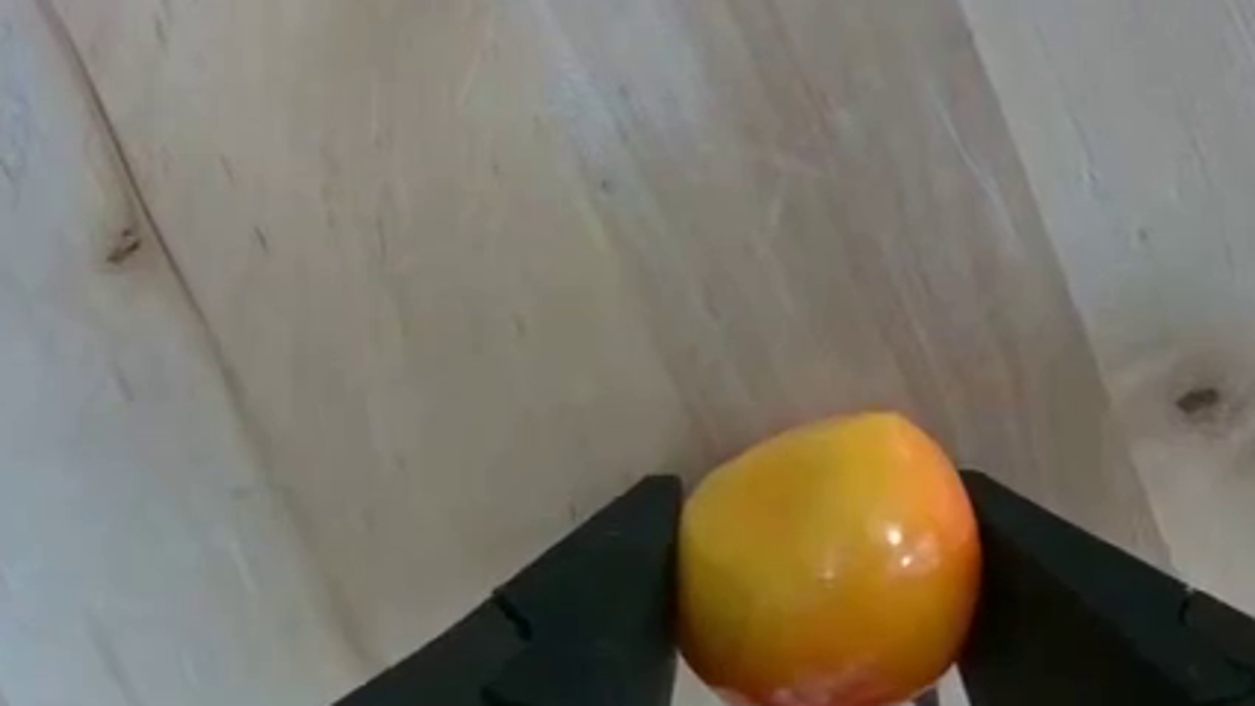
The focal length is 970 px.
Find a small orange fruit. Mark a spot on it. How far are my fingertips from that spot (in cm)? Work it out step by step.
Where the fingertips would meet: pixel (835, 528), depth ≈ 10.9 cm
Small orange fruit: pixel (828, 568), depth ≈ 8.3 cm
Ahead = object depth − fingertip depth = 8.3 − 10.9 = -2.6 cm
Right of the fingertips ≈ -0.3 cm
Down from the fingertips ≈ -0.1 cm
Distance = √(ahead² + right² + down²) = √((-2.6)² + (-0.3)² + (-0.1)²) = 2.6 cm
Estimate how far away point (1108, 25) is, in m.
0.096
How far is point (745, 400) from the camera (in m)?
0.104
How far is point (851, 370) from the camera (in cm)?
10.3
